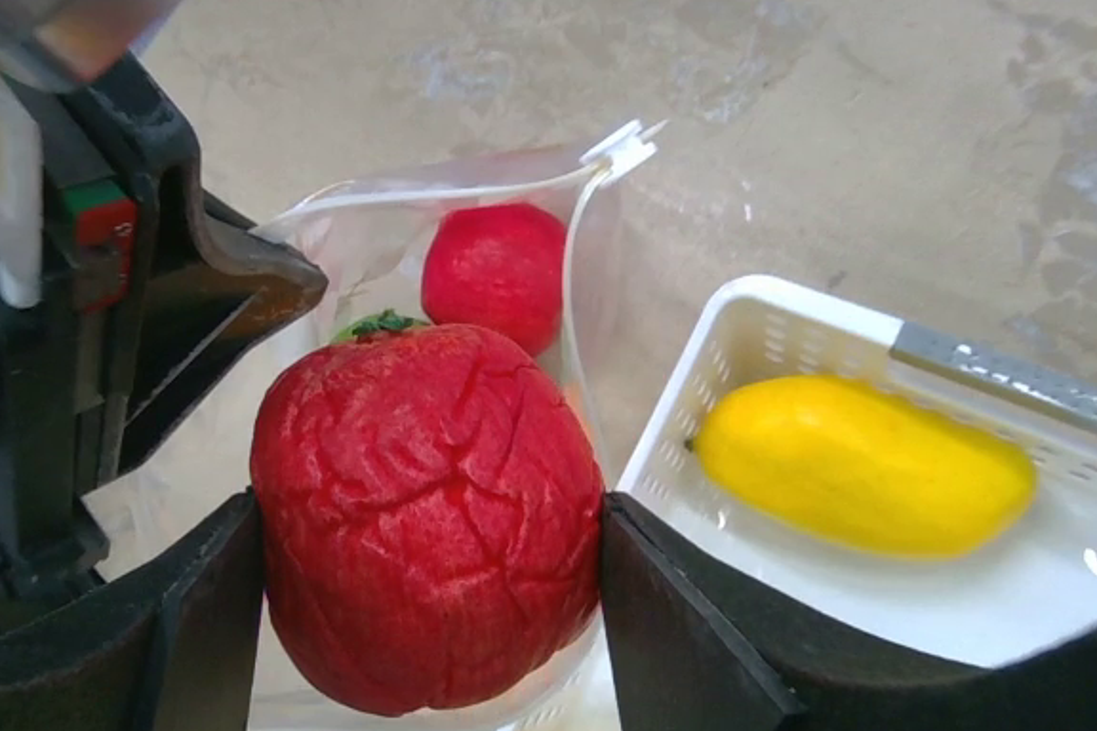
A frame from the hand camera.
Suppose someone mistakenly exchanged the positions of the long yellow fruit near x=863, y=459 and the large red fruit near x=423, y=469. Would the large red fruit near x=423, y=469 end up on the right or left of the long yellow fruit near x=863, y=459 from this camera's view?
Right
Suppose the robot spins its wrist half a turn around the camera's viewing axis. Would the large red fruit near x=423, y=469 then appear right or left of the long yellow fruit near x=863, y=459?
Right
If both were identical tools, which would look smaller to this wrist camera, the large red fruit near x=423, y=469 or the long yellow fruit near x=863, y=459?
The long yellow fruit
